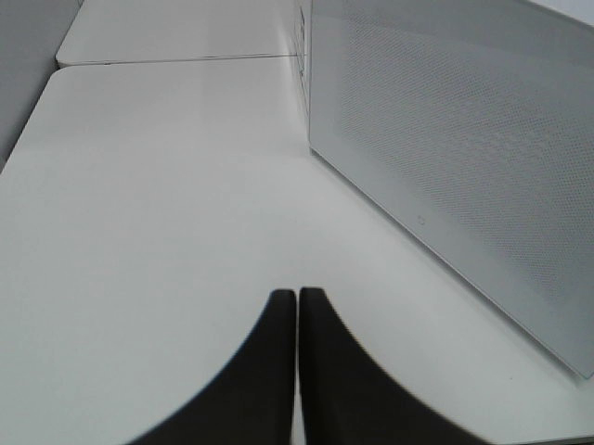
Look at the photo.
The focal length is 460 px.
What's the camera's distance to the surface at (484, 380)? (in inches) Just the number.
14.3
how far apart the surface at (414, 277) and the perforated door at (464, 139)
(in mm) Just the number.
145
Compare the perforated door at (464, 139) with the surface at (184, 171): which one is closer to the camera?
perforated door at (464, 139)
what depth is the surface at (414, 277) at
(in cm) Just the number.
42.7
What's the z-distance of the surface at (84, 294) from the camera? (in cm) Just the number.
41.8
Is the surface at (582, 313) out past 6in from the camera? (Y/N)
Y
